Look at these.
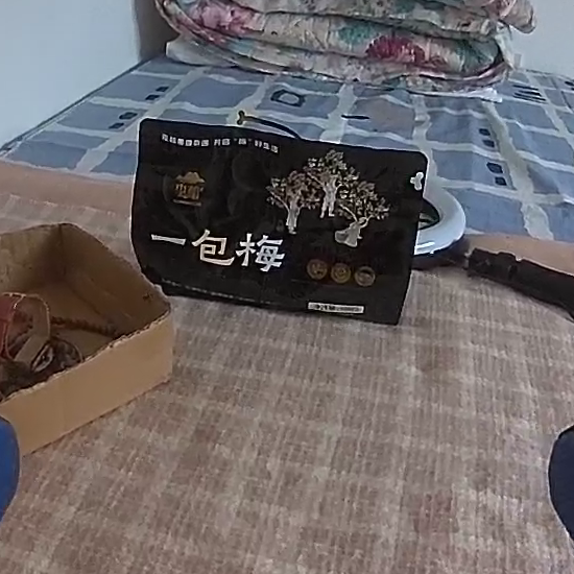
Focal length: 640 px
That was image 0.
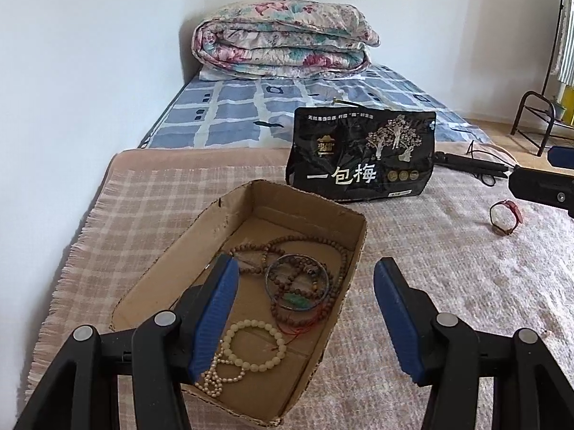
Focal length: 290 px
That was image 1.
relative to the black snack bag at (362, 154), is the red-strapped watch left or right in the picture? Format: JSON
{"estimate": "right"}
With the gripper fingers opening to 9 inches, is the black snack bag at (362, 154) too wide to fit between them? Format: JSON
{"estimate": false}
